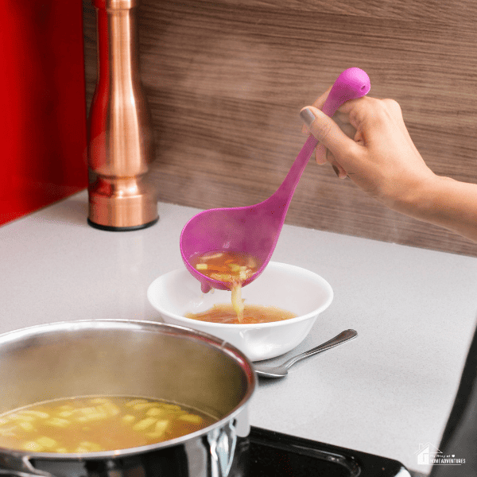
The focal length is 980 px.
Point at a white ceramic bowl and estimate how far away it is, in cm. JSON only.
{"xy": [258, 292], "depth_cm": 88.3}
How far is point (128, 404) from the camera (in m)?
0.697
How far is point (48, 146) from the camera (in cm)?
112.0
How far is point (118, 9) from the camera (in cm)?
98.8
